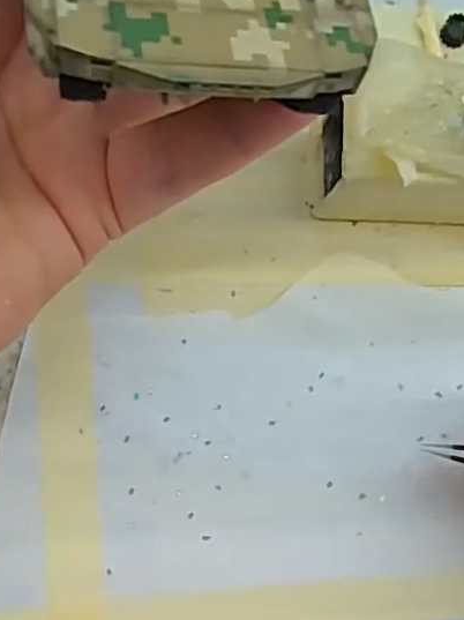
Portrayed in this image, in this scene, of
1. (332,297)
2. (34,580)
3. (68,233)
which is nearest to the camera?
(68,233)

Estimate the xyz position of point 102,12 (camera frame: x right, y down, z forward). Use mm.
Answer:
(-17, -39, 95)

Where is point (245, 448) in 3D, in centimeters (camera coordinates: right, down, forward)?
(0.4, 4.1, 19.5)

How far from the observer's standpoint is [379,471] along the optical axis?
19.6 centimetres

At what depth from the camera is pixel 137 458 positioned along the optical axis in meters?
0.191

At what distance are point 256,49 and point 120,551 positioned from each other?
139 millimetres

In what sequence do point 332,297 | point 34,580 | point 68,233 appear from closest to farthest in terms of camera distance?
point 68,233 < point 34,580 < point 332,297

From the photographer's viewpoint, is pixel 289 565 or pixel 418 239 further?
pixel 418 239

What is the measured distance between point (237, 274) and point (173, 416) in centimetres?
4.7

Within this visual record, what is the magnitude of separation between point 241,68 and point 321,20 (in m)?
0.017

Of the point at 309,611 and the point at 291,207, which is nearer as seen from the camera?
the point at 309,611

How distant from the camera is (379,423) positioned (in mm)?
199

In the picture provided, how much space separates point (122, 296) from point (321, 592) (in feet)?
0.344

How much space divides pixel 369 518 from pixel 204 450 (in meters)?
0.054

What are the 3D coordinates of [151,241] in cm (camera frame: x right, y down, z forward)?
(-2.4, -2.0, 20.5)

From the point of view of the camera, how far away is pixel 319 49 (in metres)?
0.101

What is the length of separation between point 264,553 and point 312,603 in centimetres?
2.0

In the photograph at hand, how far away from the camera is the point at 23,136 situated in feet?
0.493

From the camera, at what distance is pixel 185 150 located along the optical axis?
0.138 metres

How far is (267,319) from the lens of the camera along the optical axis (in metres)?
0.202

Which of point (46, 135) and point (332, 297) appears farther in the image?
point (332, 297)

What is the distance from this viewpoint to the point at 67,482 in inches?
7.35

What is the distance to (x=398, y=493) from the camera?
0.641 feet
